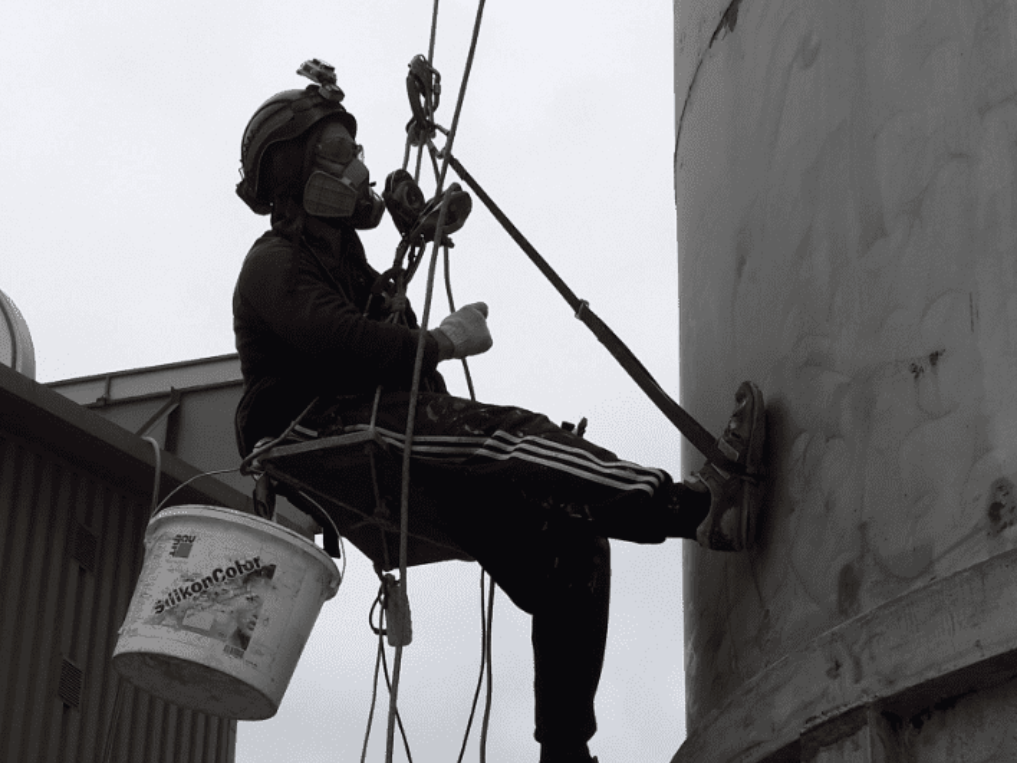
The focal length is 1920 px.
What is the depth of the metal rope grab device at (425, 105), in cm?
637.5
